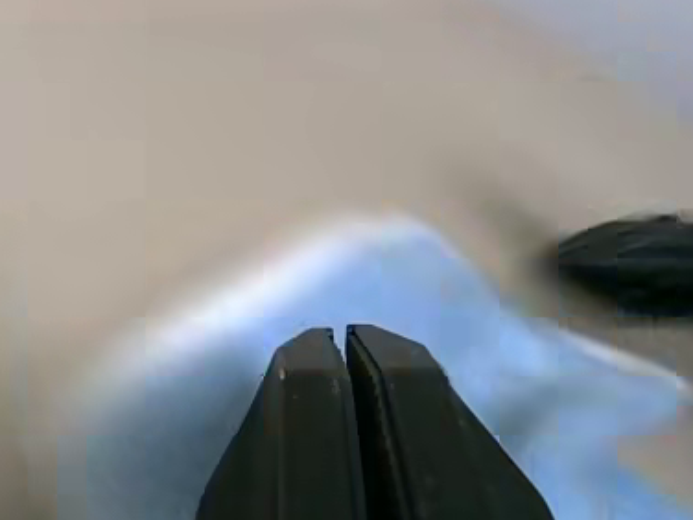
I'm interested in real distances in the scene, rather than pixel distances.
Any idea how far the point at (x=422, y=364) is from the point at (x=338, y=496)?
~0.9 in
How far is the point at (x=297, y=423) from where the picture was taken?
~2.7 in
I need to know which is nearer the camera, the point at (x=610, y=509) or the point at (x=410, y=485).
The point at (x=410, y=485)
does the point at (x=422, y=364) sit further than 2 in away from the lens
Yep
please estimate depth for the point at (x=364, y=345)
~3.4 in
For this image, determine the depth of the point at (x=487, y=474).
~2.7 in
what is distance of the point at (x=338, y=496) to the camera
~2.5 in
